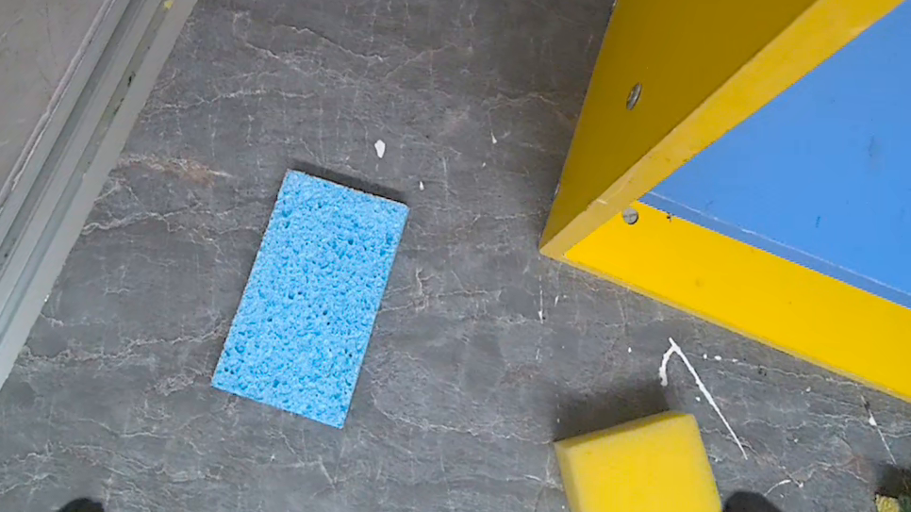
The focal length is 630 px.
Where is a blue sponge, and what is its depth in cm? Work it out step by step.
Location: (295, 346)
Endpoints: (250, 276), (374, 317)
Size in the image = sqrt((374 - 250)**2 + (317 - 276)**2) = 131 px
Physical size ~ 7.4 cm
Distance = focal length * physical size / size in the image = 630 * 7.4 / 131 = 35.6 cm
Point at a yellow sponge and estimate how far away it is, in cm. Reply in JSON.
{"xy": [640, 487], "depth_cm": 31.7}
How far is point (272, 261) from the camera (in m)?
0.360
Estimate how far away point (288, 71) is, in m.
0.407
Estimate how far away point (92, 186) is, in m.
0.389
